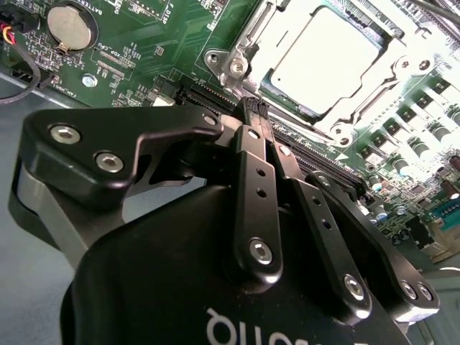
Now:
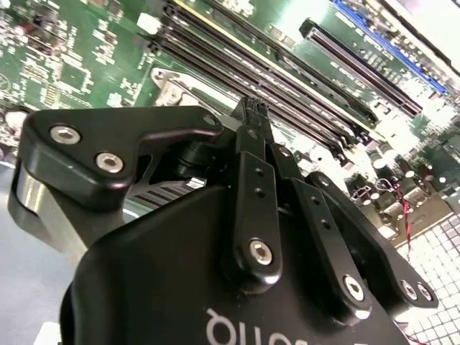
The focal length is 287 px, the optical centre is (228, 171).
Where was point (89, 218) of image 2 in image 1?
on the gripper
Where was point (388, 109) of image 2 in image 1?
out of view
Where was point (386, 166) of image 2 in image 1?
out of view
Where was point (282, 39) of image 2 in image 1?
out of view
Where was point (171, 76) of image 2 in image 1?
out of view
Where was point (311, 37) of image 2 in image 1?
out of view
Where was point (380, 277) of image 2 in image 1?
on the gripper
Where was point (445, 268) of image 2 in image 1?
out of view
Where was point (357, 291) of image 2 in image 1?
on the gripper
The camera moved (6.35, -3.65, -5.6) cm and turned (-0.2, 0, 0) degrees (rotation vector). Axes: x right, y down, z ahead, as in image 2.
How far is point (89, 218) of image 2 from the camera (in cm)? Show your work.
Same point in image 1: it moves with the camera, so can't triangulate
Depth ~ 7.3 cm
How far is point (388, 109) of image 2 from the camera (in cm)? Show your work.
Same point in image 1: out of view, so can't triangulate
Depth ~ 18.2 cm
